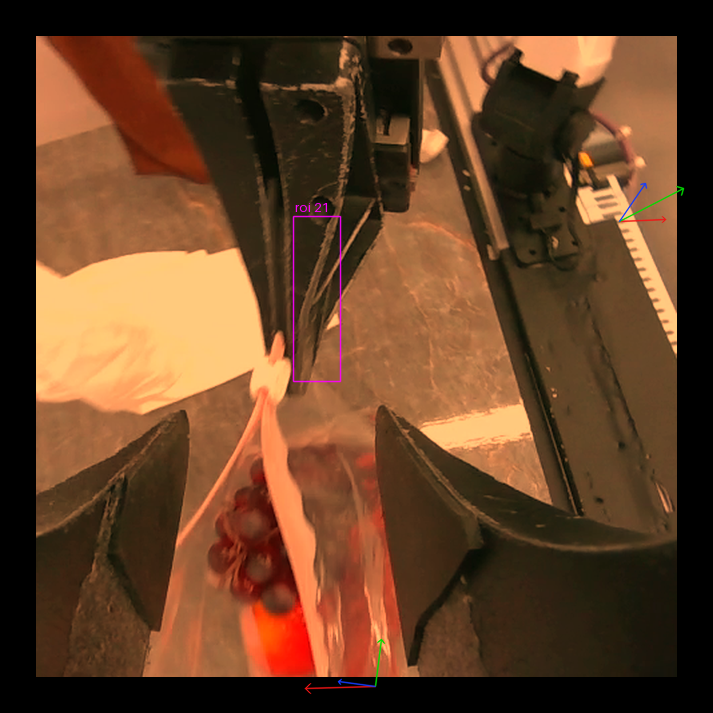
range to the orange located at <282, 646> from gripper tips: 8.9 in
